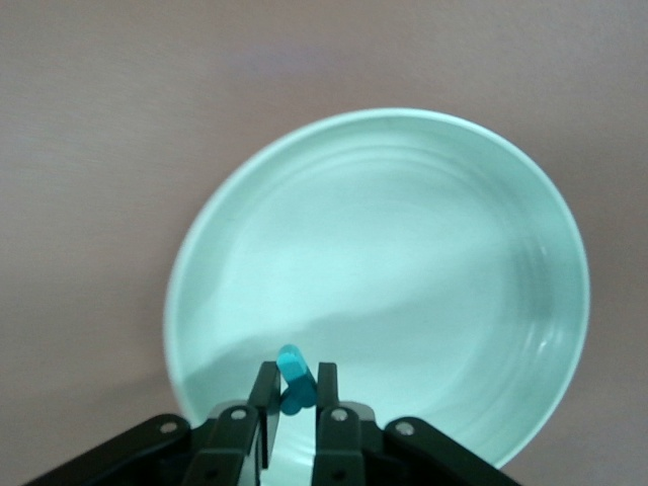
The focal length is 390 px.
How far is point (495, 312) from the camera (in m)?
0.206
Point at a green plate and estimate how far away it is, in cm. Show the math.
Pixel: (392, 242)
Edge pixels: (180, 250), (588, 305)
Apparent span = sqrt((588 - 180)^2 + (305 - 250)^2) = 412 px
Real span ≈ 19.1 cm
Depth = focal length * real span / apparent span = 390 * 19.1 / 412 = 18.1 cm
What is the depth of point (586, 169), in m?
0.203
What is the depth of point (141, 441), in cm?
10.4
